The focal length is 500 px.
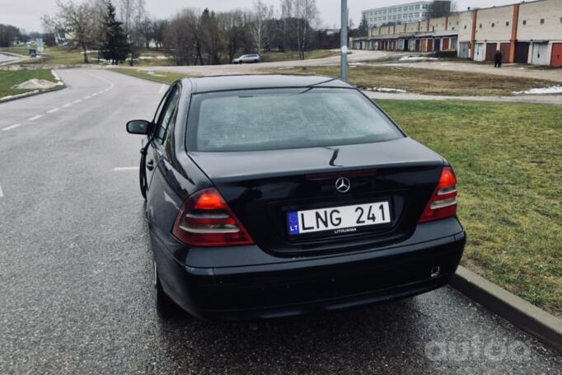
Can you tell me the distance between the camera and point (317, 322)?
125 inches

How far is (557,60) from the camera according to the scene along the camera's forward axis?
46438mm

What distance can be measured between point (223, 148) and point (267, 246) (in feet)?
2.36

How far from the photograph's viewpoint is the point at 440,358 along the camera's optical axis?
2.81 metres

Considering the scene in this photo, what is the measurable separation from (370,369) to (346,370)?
13 centimetres

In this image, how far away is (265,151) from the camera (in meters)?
2.87

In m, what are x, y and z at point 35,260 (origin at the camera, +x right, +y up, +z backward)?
(-2.08, -0.62, -4.24)

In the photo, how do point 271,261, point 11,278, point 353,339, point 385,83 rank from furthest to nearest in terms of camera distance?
point 385,83 > point 11,278 > point 353,339 > point 271,261

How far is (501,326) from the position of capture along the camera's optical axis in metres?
3.12

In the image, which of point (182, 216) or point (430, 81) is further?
point (430, 81)

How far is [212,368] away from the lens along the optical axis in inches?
107

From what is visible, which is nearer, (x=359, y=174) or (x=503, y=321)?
(x=359, y=174)

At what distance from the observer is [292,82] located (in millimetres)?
3814

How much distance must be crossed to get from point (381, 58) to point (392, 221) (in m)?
67.4

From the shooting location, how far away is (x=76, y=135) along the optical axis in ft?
38.1

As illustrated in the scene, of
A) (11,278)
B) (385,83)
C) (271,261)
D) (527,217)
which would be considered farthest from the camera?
(385,83)

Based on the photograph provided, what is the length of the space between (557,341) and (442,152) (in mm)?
5477

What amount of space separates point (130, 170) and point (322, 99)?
5.11 meters

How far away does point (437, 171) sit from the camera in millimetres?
2801

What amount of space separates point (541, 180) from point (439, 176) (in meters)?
4.11

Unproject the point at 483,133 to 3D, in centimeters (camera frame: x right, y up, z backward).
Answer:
(401, 108, -995)

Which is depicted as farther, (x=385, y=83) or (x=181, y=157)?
(x=385, y=83)

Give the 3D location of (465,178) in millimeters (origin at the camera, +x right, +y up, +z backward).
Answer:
(2347, 115, -6371)
